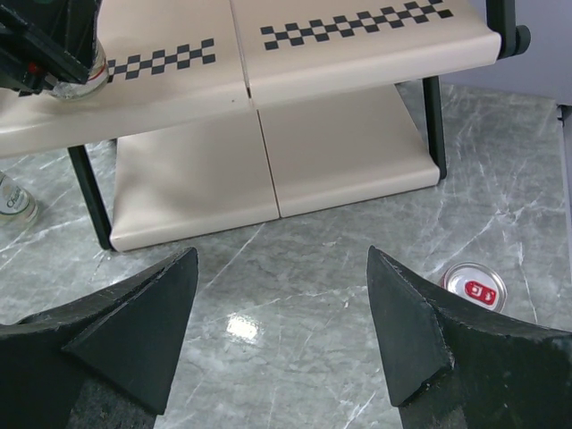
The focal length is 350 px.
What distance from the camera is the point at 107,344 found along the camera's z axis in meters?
0.079

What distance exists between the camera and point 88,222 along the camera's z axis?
517 millimetres

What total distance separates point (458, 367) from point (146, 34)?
1.310 feet

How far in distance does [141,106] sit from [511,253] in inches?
18.14

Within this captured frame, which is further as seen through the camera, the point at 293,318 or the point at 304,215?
the point at 304,215

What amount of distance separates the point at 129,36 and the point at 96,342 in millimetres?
370

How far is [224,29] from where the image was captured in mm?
345

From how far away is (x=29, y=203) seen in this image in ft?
1.663

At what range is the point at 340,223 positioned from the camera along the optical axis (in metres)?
0.486

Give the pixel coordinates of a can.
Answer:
(475, 289)

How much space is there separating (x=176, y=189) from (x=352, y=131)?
0.899ft

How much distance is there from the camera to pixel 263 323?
1.403ft

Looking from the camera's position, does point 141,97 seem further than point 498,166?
No

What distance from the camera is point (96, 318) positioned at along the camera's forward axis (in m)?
0.077

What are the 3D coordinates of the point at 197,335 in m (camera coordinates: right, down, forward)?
(-0.116, 0.149, 0.425)

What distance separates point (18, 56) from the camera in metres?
0.231

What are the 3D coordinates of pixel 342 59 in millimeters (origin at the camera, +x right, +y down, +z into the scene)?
(44, -136, 310)

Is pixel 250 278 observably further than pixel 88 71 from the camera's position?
Yes
